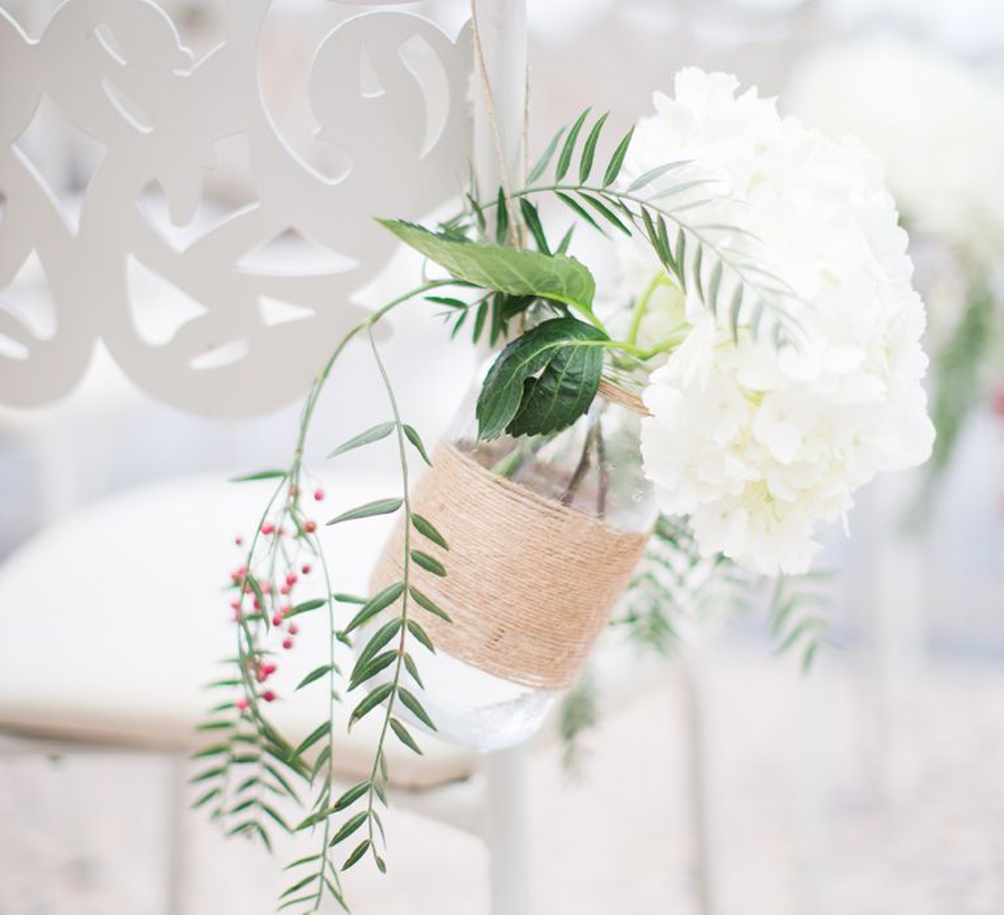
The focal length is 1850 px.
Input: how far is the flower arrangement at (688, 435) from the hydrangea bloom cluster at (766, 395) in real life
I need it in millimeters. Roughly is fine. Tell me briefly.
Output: The distance is about 31 mm.
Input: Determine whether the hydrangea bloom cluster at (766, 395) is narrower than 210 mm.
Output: Yes.
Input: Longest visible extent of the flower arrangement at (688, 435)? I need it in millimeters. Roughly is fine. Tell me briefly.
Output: Around 336 mm long.
